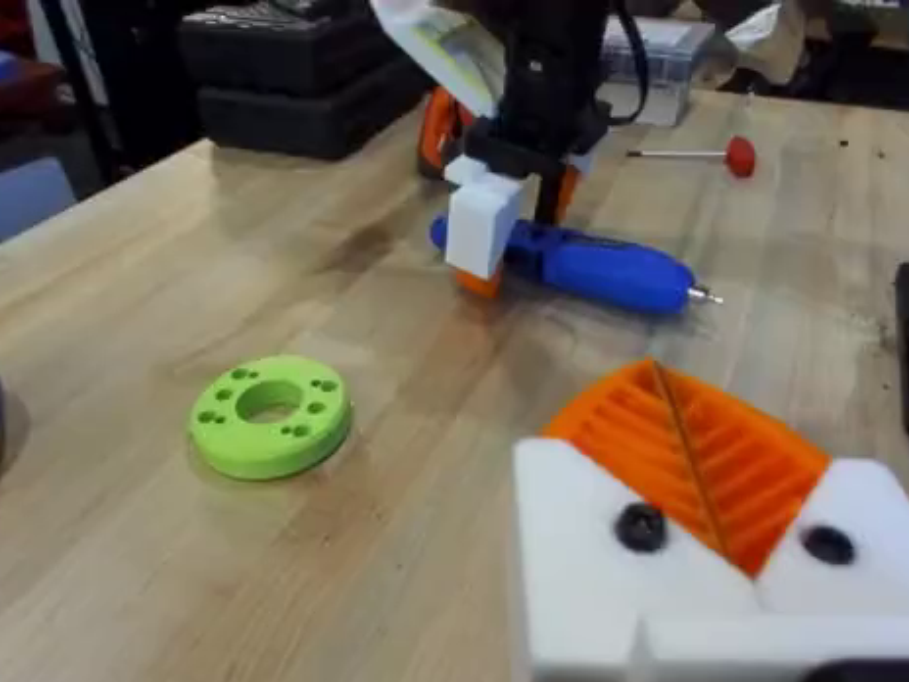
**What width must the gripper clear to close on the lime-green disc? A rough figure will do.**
84 mm.

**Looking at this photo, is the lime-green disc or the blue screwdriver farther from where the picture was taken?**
The blue screwdriver.

